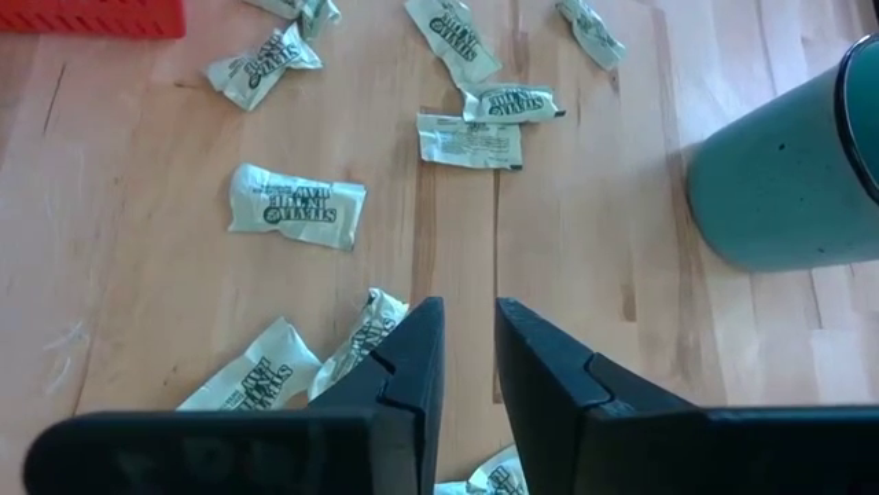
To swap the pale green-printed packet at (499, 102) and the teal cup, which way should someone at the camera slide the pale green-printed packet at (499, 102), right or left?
right
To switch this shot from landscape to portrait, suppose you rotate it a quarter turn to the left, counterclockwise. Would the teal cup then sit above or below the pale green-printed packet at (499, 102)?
above
